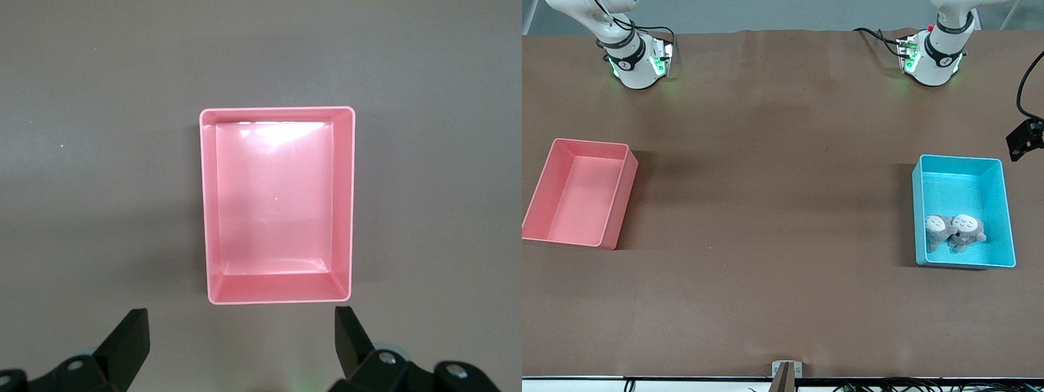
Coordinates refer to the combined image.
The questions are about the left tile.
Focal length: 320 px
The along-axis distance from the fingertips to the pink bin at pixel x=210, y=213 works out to 0.385 metres.
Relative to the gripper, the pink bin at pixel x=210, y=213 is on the left.
